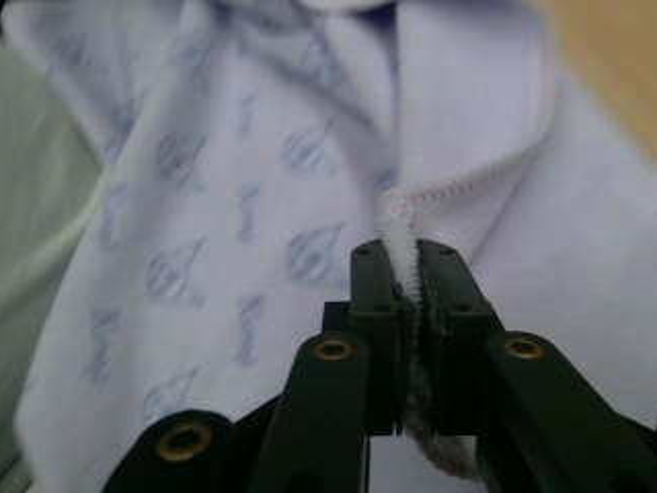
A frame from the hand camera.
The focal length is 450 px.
### depth from camera for the garment at (239, 155)
In mm, please.
210 mm

### What's the range from the camera to the spot at (249, 372), in mm?
171 mm

### Please estimate how far the garment at (239, 155) lies from the spot at (368, 48). In mm, please.
76 mm

### The spot at (635, 218) and the spot at (85, 352): which one is nearer to the camera?
the spot at (635, 218)

### Let me know the depth of the spot at (187, 235). In mm, please.
200 mm

### Given the spot at (471, 62) and the spot at (575, 331), return the one closer to the camera.
the spot at (575, 331)

### Need depth of the spot at (368, 48) from the camera. In mm, please.
198 mm

